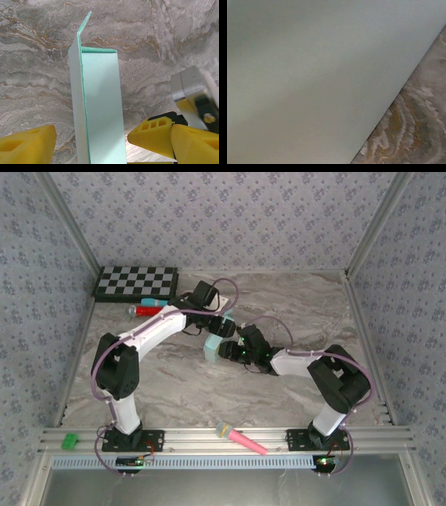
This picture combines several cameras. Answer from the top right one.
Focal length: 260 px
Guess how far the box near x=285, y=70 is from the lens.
2.8 inches.
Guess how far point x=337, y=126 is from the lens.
4.3 inches.
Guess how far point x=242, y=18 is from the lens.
2.2 inches.
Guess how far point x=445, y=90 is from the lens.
4.8 inches.
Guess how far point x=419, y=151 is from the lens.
4.8 inches.
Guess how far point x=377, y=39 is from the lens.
3.7 inches.
